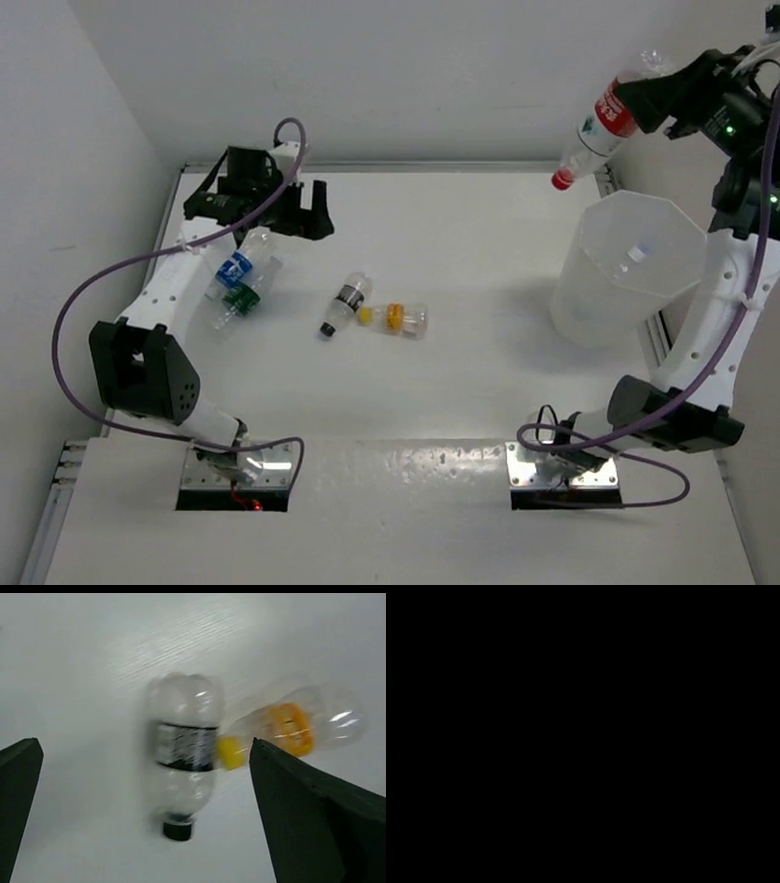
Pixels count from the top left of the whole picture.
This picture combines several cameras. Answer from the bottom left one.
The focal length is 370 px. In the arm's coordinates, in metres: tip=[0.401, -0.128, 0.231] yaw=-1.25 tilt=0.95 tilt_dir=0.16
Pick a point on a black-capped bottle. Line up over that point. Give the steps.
Black-capped bottle: pixel (180, 751)
Going straight down, the gripper lands at: (102, 733)
Error right in the image ≈ 0.064 m
Error up in the image ≈ -0.016 m
Image right, in the arm's axes = (cos(yaw), sin(yaw)) = (cos(-1.25), sin(-1.25)) = (0.315, -0.949)
Image up, in the arm's axes = (-sin(yaw), cos(yaw)) = (0.949, 0.315)
Move = error right × image right + error up × image up = 0.064 × (0.315, -0.949) + (-0.016) × (0.949, 0.315) = (0.005, -0.066) m
Target = tip + move = (0.401, -0.128) + (0.005, -0.066) = (0.406, -0.194) m
Distance to move = √(0.005² + (-0.066)²) = 0.066 m
Lined up already (within 0.02 m)? 0.066 ≥ 0.02, so no
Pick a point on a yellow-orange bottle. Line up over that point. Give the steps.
Yellow-orange bottle: pixel (295, 723)
Going straight down, the gripper lands at: (102, 733)
Error right in the image ≈ 0.179 m
Error up in the image ≈ 0.007 m
Image right, in the arm's axes = (cos(yaw), sin(yaw)) = (cos(-1.25), sin(-1.25)) = (0.315, -0.949)
Image up, in the arm's axes = (-sin(yaw), cos(yaw)) = (0.949, 0.315)
Move = error right × image right + error up × image up = 0.179 × (0.315, -0.949) + 0.007 × (0.949, 0.315) = (0.063, -0.168) m
Target = tip + move = (0.401, -0.128) + (0.063, -0.168) = (0.464, -0.296) m
Distance to move = √(0.063² + (-0.168)²) = 0.179 m
Lined up already (within 0.02 m)? 0.179 ≥ 0.02, so no
